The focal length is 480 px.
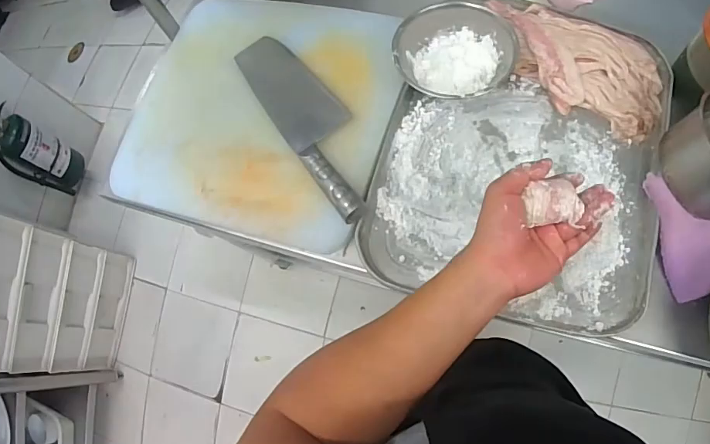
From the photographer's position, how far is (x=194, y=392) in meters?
1.47

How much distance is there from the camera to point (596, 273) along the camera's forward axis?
515mm

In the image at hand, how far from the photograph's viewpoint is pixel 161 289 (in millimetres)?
1583

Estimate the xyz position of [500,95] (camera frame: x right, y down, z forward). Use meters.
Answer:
(0.187, -0.173, 0.602)

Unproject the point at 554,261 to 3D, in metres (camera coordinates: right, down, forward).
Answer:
(0.178, 0.034, 0.398)

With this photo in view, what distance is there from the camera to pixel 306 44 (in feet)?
2.11

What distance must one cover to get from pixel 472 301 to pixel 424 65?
0.36 metres

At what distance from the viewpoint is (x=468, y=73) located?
1.917 feet

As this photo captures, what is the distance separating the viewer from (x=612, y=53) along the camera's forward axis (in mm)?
560

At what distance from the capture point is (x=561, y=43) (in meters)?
0.57

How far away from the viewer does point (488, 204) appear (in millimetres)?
398

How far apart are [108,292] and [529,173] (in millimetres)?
1583

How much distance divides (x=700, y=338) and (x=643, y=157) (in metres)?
0.26

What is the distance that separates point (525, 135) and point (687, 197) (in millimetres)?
224

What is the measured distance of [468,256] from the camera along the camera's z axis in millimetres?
392

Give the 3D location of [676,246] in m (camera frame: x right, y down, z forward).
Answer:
(0.396, 0.023, 0.494)
